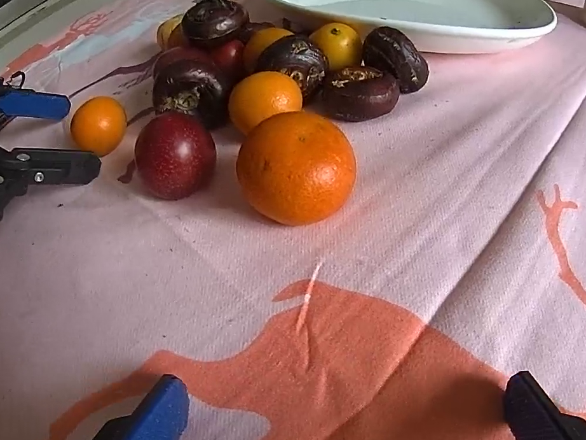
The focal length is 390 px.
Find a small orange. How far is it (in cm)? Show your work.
Position in the image: (294, 164)
Endpoints: (242, 188), (351, 147)
Apparent span = √((351 - 242)² + (188 - 147)²) = 116 px
Real span ≈ 4.3 cm
Distance = focal length · real span / apparent span = 390 · 4.3 / 116 = 14.5 cm
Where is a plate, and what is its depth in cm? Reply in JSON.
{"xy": [453, 9], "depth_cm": 30.4}
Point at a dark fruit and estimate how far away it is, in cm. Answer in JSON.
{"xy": [389, 49], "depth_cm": 19.0}
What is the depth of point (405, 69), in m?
0.20
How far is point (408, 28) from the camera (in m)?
0.20
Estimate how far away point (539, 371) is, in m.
0.12
